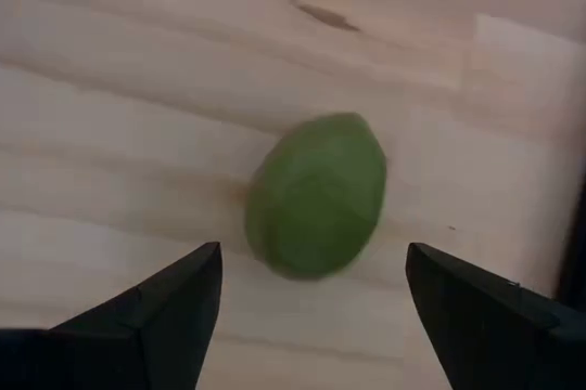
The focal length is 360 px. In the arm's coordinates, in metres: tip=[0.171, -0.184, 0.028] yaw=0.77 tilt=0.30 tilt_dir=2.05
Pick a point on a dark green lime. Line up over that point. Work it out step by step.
Dark green lime: pixel (316, 195)
Where the gripper would land: (320, 256)
Offset right in the image ~ -0.002 m
Offset up in the image ~ 0.019 m
Image right, in the arm's axes = (cos(yaw), sin(yaw)) = (cos(0.77), sin(0.77)) = (0.718, 0.696)
Image up, in the arm's axes = (-sin(yaw), cos(yaw)) = (-0.696, 0.718)
Move = offset right * image right + offset up * image up = -0.002 * (0.718, 0.696) + 0.019 * (-0.696, 0.718) = (-0.015, 0.012) m
Goal = tip + move = (0.171, -0.184) + (-0.015, 0.012) = (0.156, -0.172) m
Distance to move = sqrt((-0.015)**2 + 0.012**2) = 0.019 m
Already lined up (within 0.02 m)? 0.019 < 0.02, so yes
